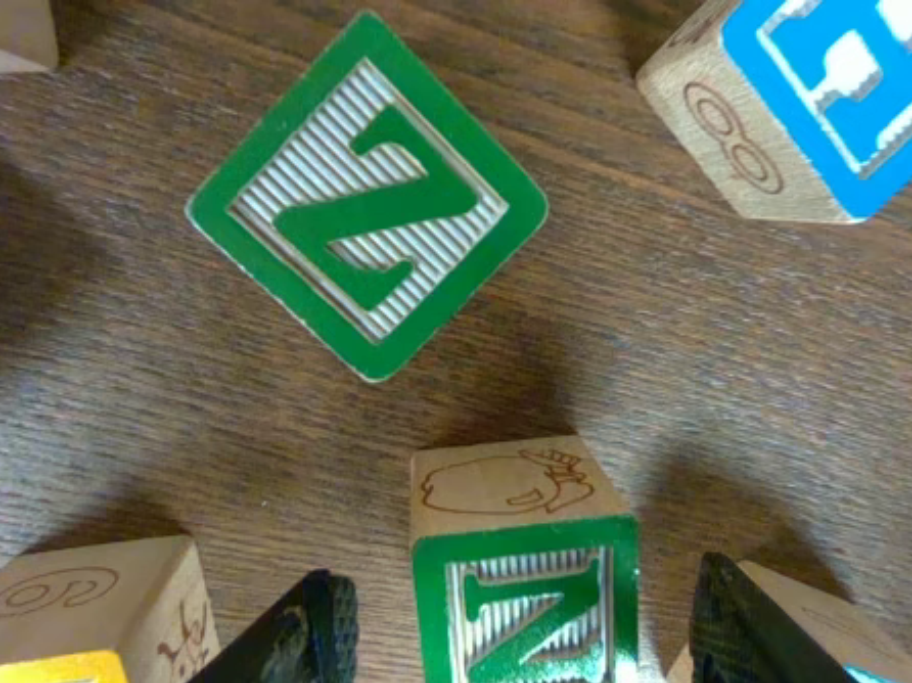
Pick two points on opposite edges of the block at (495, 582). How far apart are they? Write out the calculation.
Actual size ≈ 2.9 cm
Opposite edges: (415, 590), (637, 569)
Size in the image = √((637 − 415)² + (590 − 569)²) = 223 px
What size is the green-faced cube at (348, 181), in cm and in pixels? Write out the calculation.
Actual size ≈ 2.9 cm
Opposite edges: (274, 108), (466, 298)
Size in the image = √((466 − 274)² + (298 − 108)²) = 270 px
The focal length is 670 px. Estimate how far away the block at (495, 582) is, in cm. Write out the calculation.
Distance = focal length × actual size ÷ size in the image = 670 × 2.9 ÷ 223 = 8.7 cm
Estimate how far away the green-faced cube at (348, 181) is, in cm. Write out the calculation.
Distance = focal length × actual size ÷ size in the image = 670 × 2.9 ÷ 270 = 7.2 cm
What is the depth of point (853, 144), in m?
0.079
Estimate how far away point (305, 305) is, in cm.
7.6
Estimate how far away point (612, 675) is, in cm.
8.9
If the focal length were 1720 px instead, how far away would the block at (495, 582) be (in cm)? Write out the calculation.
Distance = focal length × actual size ÷ size in the image = 1720 × 2.9 ÷ 223 = 22.4 cm
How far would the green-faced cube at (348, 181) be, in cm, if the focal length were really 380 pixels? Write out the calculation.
Distance = focal length × actual size ÷ size in the image = 380 × 2.9 ÷ 270 = 4.1 cm
